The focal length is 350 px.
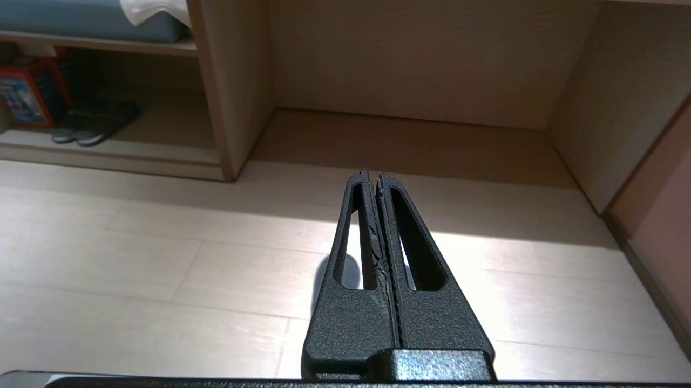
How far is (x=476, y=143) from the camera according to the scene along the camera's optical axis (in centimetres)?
137.4

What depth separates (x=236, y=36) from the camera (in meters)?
1.026

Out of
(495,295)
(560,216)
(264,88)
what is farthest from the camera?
(264,88)

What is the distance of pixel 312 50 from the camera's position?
1366 mm

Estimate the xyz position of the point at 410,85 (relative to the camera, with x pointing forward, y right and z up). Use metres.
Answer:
(1.412, 0.254, 0.437)

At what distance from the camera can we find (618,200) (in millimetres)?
1025

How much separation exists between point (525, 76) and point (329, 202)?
0.912 metres

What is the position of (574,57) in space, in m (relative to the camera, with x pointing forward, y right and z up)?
(1.268, 0.832, 0.498)

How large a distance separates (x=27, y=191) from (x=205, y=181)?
0.534 m

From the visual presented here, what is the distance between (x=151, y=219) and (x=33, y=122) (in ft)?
2.088

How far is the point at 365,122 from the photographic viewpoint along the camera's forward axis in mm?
1463

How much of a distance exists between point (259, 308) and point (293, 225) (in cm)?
27.4

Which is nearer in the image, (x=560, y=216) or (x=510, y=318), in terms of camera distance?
(x=510, y=318)

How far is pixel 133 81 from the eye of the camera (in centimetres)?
148.3

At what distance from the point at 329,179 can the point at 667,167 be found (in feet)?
3.042

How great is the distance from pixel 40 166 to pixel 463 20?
5.068ft

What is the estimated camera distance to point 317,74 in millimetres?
1425

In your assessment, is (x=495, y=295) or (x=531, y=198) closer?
(x=495, y=295)

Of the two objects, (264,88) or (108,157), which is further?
(264,88)

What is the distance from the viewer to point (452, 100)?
4.695 ft

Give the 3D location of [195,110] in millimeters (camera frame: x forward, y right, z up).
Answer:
(1342, -586, 320)

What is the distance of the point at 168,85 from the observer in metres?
1.473

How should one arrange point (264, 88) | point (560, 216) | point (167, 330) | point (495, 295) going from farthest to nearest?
point (264, 88), point (560, 216), point (495, 295), point (167, 330)
